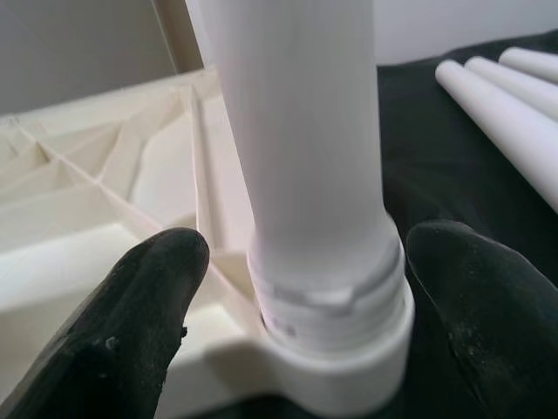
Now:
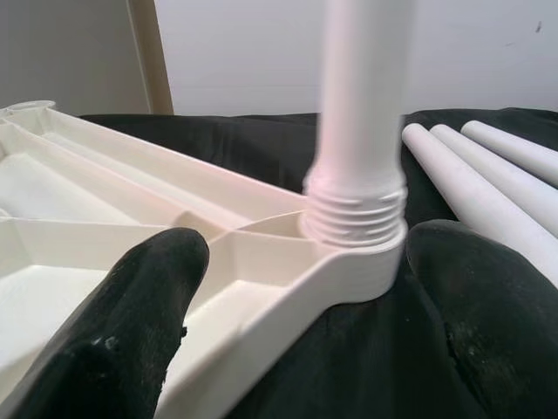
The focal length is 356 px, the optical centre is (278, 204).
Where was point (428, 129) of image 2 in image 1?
[463, 65]
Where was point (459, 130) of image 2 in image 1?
[498, 60]
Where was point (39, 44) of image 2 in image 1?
[73, 45]
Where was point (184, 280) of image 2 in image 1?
on the gripper
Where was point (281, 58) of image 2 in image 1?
hidden
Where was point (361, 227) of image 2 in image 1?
moved
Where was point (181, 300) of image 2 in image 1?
on the gripper
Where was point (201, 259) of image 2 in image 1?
on the gripper
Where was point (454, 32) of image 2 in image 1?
out of view
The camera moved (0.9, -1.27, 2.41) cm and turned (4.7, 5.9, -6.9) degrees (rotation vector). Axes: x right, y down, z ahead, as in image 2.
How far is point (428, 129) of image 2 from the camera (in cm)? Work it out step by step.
In image 1: (463, 65)
Lens distortion: small
Corrected for the turn = (463, 65) rotated by (-4.7, -5.9, 6.9) degrees = (427, 122)
Parallax in y = 122 - 129 = -7 px, too small to triangulate
Depth ≈ 46.8 cm
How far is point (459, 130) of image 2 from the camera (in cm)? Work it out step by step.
In image 1: (498, 60)
Lens distortion: small
Corrected for the turn = (498, 60) rotated by (-4.7, -5.9, 6.9) degrees = (458, 123)
Parallax in y = 123 - 130 = -7 px, too small to triangulate
Depth ≈ 46.5 cm
